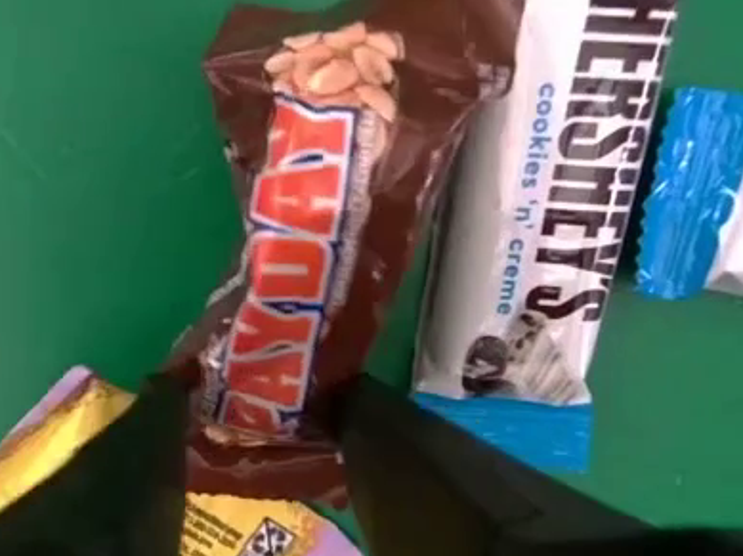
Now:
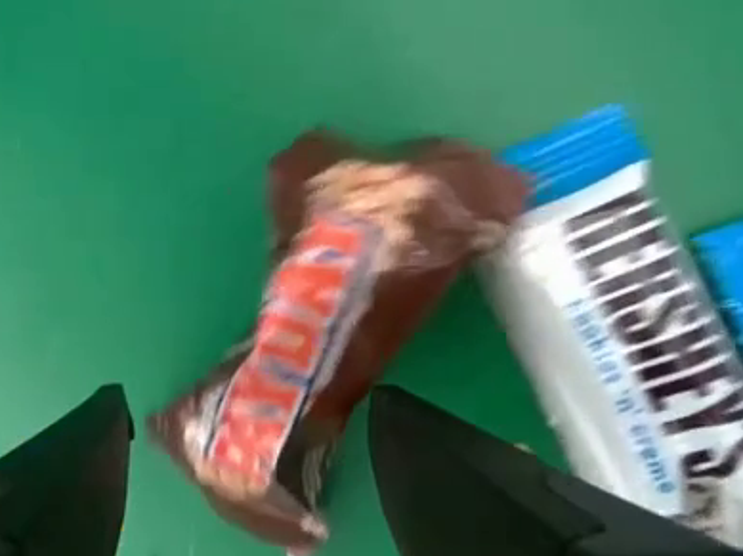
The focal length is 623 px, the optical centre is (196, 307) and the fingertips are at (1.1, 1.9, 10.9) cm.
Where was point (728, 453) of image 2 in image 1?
[571, 299]
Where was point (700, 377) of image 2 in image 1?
[596, 217]
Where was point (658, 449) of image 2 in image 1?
[520, 270]
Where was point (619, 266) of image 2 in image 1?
[608, 69]
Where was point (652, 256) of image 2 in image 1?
[639, 74]
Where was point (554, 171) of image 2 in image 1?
out of view
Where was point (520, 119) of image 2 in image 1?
out of view
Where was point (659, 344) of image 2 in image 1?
[588, 169]
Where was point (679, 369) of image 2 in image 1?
[586, 202]
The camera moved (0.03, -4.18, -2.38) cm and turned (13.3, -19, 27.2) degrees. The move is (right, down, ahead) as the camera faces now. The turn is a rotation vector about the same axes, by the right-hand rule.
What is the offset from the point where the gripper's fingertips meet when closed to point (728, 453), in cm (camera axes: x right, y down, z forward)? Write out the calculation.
In image 1: (571, 299)
Lens distortion: small
Corrected for the turn = (571, 299) rotated by (-13.3, 19, -27.2) degrees = (894, 178)
Parallax in y = 178 − 453 = -275 px
Pixels from centre = 178 − 307 = -129 px
Depth = (focal length × move down − pixels from centre × move ahead) / parallax = (623 × (-4.18) − (-129) × (-2.38)) / (-275) = (-2604.14 − 307.02) / (-275) = -2911.16 / (-275) = 10.6 cm
Right of the camera = (x − centre x) × depth / focal length = (728 − 196) × 10.6 / 623 = 9.1 cm
Down from the camera = (y − centre y) × depth / focal length = (453 − 307) × 10.6 / 623 = 2.5 cm
From the fingertips = (right, down, depth) − fingertips = (9.1, 2.5, 10.6) − (1.1, 1.9, 10.9) = (8.0, 0.6, -0.3) cm
Would closing now pinch that exact spot? no
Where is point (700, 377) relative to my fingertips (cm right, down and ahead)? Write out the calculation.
In image 1: (596, 217)
Lens distortion: small
Corrected for the turn = (596, 217) rotated by (-13.3, 19, -27.2) degrees = (854, 78)
Parallax in y = 78 − 377 = -299 px
Pixels from centre = 78 − 307 = -229 px
Depth = (focal length × move down − pixels from centre × move ahead) / parallax = (623 × (-4.18) − (-229) × (-2.38)) / (-299) = (-2604.14 − 545.02) / (-299) = -3149.16 / (-299) = 10.5 cm
Right of the camera = (x − centre x) × depth / focal length = (700 − 196) × 10.5 / 623 = 8.5 cm
Down from the camera = (y − centre y) × depth / focal length = (377 − 307) × 10.5 / 623 = 1.2 cm
From the fingertips = (right, down, depth) − fingertips = (8.5, 1.2, 10.5) − (1.1, 1.9, 10.9) = (7.4, -0.7, -0.4) cm
Would closing now pinch that exact spot? no
